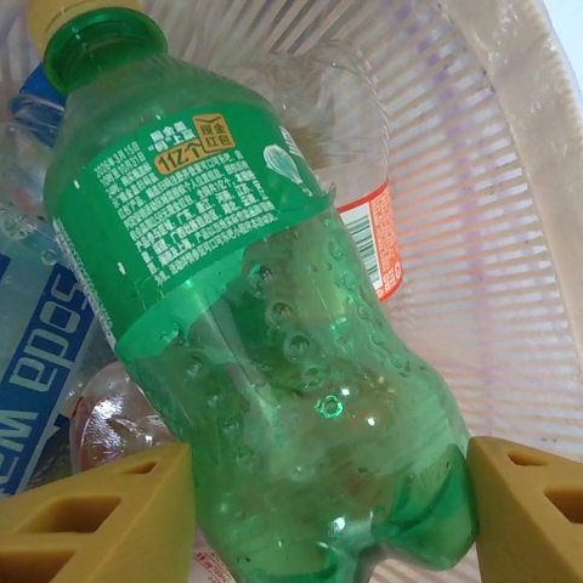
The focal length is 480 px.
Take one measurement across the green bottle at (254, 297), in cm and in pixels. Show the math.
Actual span ≈ 5.3 cm
Edges: (123, 363), (355, 247)
Span in the image = √((355 - 123)² + (363 - 247)²) = 259 px
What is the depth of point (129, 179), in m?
0.090
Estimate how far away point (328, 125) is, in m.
0.154
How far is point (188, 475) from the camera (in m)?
0.088
